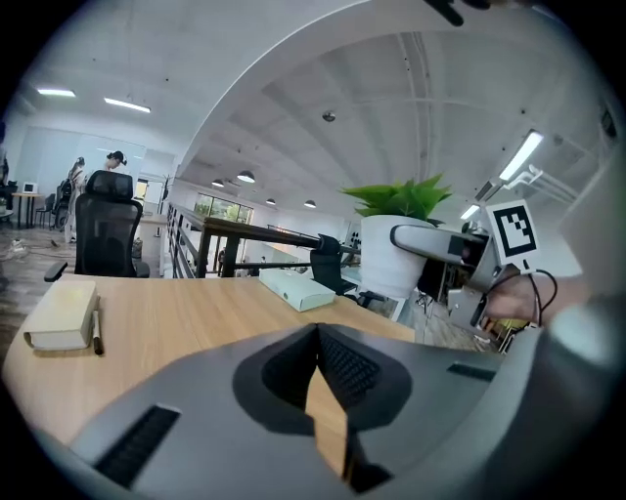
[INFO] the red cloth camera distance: not in view
